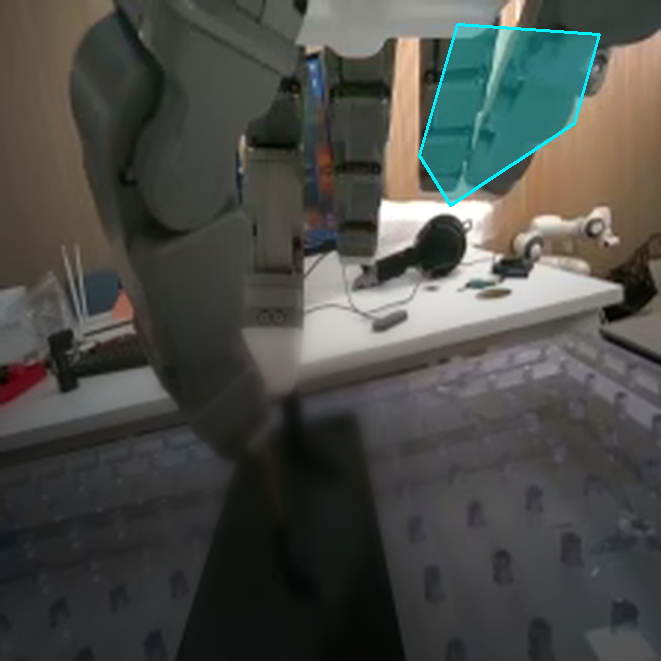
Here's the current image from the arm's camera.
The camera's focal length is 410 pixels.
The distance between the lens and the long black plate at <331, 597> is 0.13 metres.
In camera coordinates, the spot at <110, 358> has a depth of 0.76 metres.
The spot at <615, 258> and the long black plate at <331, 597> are 3.08 metres apart.
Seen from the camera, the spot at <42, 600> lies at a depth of 0.17 metres.
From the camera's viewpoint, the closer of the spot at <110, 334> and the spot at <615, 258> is the spot at <110, 334>.
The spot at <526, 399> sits 0.23 metres from the camera.
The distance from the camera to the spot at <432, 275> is 0.88 metres.
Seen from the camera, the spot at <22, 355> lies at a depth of 1.10 metres.
